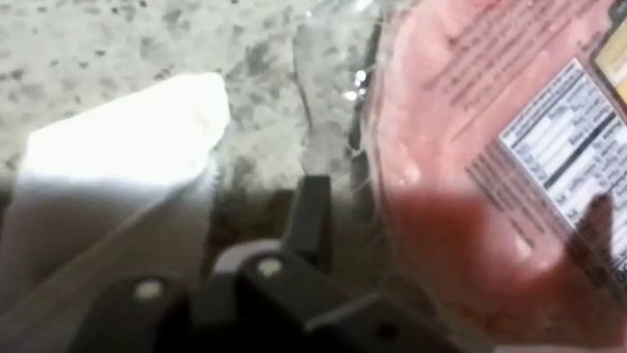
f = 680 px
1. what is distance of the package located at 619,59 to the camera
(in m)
0.192 meters
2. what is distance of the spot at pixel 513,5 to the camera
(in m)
0.180 meters
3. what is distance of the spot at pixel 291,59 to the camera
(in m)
0.175 meters
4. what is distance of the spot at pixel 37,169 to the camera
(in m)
0.163 meters
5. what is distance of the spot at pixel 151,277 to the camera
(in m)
0.114 meters
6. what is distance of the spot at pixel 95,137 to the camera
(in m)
0.164 meters
